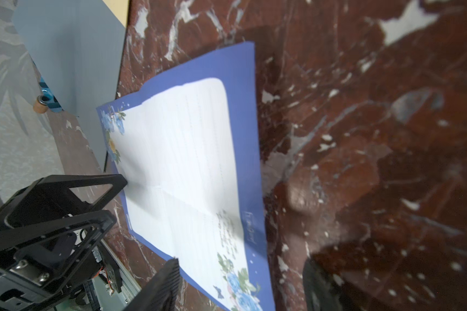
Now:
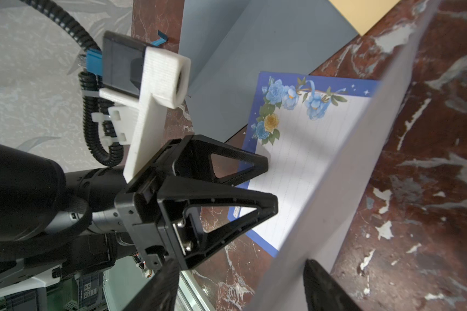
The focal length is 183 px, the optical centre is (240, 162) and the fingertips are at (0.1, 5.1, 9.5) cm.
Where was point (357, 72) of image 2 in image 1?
[137, 60]
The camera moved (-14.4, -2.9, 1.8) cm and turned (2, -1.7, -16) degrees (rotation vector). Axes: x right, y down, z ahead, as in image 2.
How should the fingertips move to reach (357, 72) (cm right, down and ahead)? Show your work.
Match in image 1: (137, 60)
Lens distortion: small
With the camera's turn undone = (137, 60) rotated by (-2, 1.7, 16) degrees = (176, 47)
Shift in x = 176 - 357 = -181 px
Pixels from centre = 176 - 240 = -64 px
Depth = (focal length · move right - pixels from centre · move ahead) / shift = (183 · (-14.4) - (-64) · 1.8) / (-181) = (-2635.2 - (-115.2)) / (-181) = -2520 / (-181) = 13.9 cm
Right of the camera ≈ 8.9 cm
Down from the camera ≈ -6.4 cm
From the fingertips = (right, down, depth) - fingertips = (8.9, -6.4, 13.9) - (0.1, 5.1, 9.5) = (8.8, -11.5, 4.4) cm
Between the fingers? no
